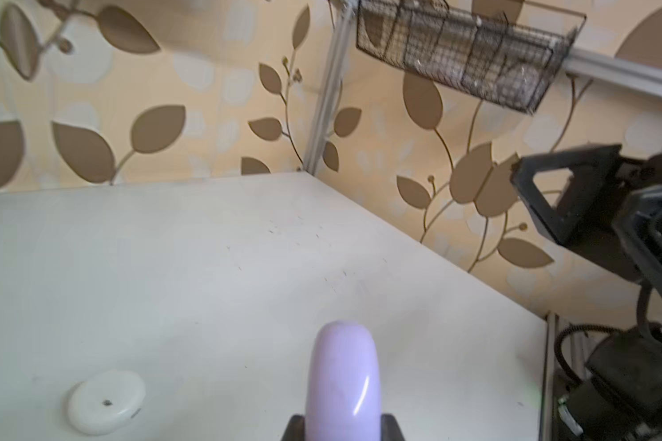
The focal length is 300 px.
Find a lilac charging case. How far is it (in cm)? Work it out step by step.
Location: (342, 401)
Opposite edges: (305, 414), (380, 415)
Span in the image = sqrt((380 - 305)^2 + (415 - 414)^2) = 75 px
True span ≈ 2.1 cm
Distance from the camera = focal length * true span / span in the image = 300 * 2.1 / 75 = 8.4 cm
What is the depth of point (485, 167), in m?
0.656
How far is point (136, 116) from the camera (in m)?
0.502
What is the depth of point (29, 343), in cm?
26.0
